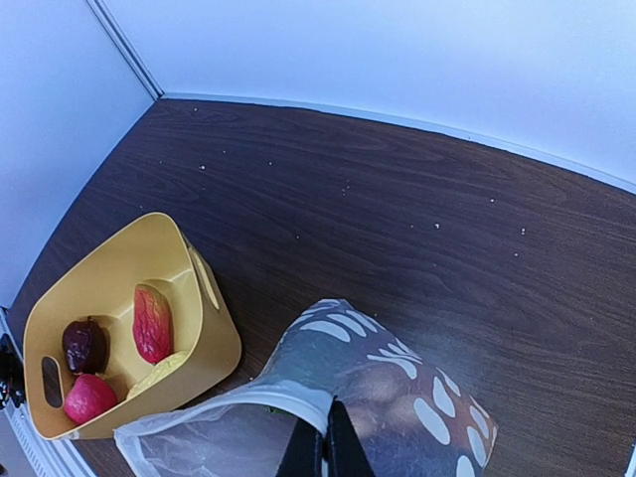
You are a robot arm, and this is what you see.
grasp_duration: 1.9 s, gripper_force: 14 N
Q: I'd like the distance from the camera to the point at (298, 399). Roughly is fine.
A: Approximately 8 centimeters
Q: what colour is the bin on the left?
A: It's a tan yellow.
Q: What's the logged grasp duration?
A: 1.9 s
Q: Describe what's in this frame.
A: A wrist camera view of a dark wooden surface with a yellow bin holding several fruit- or vegetable-like items, and a translucent plastic bag near the dark gripper at the bottom.
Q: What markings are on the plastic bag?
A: It has white oval, petal-like shapes printed on it.
